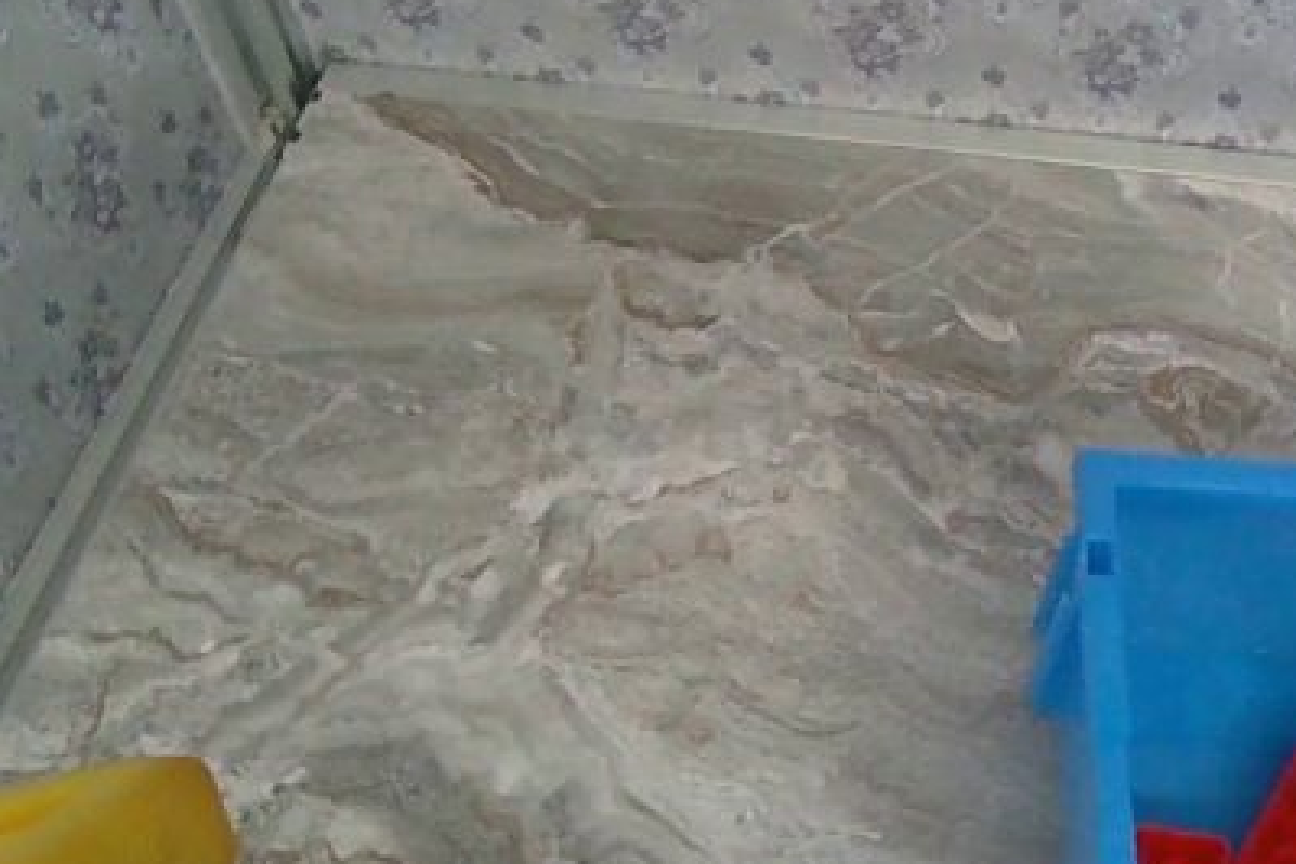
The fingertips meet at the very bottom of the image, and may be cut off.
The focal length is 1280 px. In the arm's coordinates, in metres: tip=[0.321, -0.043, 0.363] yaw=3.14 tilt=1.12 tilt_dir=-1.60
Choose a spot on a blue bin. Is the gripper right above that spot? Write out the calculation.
Blue bin: at (1216, 573)
Spot straight below the gripper: below the image
Error right in the image ~ 0.133 m
Error up in the image ~ 0.171 m
Image right, in the arm's axes = (cos(yaw), sin(yaw)) = (cos(3.14), sin(3.14)) = (-1.000, 0.002)
Image up, in the arm's axes = (-sin(yaw), cos(yaw)) = (-0.002, -1.000)
Move = error right * image right + error up * image up = 0.133 * (-1.000, 0.002) + 0.171 * (-0.002, -1.000) = (-0.133, -0.171) m
Goal = tip + move = (0.321, -0.043) + (-0.133, -0.171) = (0.188, -0.214) m
Distance to move = sqrt((-0.133)**2 + (-0.171)**2) = 0.217 m
Lined up (within 0.02 m)? 0.217 >= 0.02, so no
